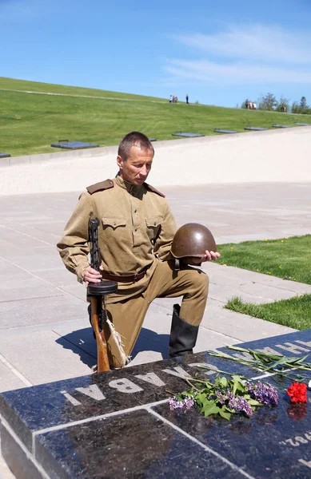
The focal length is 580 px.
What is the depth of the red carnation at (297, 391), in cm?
297.9
